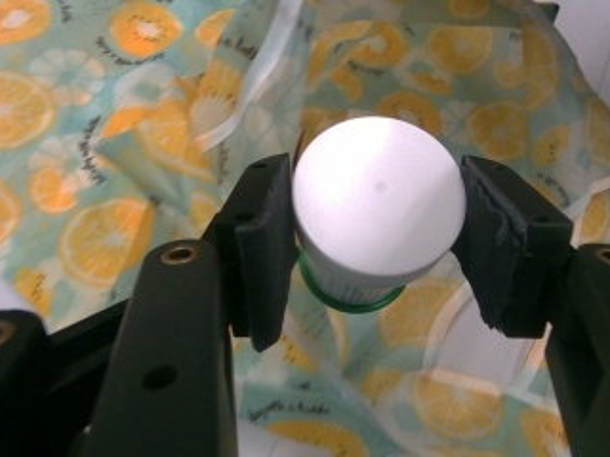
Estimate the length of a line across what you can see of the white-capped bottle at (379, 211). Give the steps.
Physical size ≈ 3.8 cm
Endpoints: (298, 223), (464, 199)
Size in the image = √((464 − 298)² + (223 − 199)²) = 168 px
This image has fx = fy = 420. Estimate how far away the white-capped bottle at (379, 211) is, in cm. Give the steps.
Distance = focal length × physical size ÷ size in the image = 420 × 3.8 ÷ 168 = 9.5 cm
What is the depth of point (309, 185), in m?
0.089
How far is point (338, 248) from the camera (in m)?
0.084
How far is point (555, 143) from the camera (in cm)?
25.6
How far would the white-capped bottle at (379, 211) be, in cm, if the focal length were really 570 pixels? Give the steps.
Distance = focal length × physical size ÷ size in the image = 570 × 3.8 ÷ 168 = 12.9 cm
